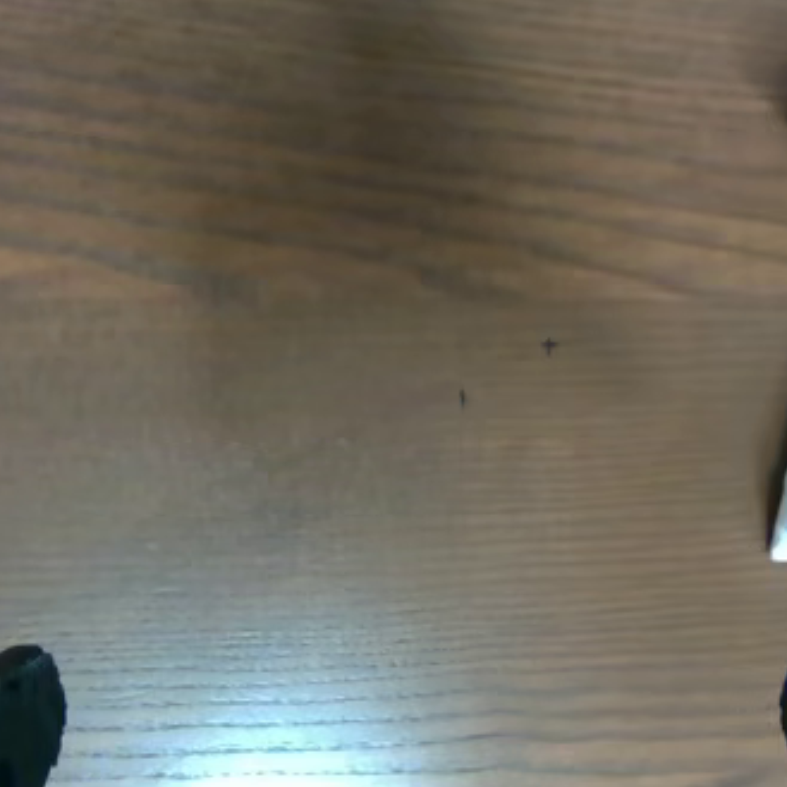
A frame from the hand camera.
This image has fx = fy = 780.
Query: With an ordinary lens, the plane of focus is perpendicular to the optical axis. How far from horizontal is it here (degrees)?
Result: 11 deg
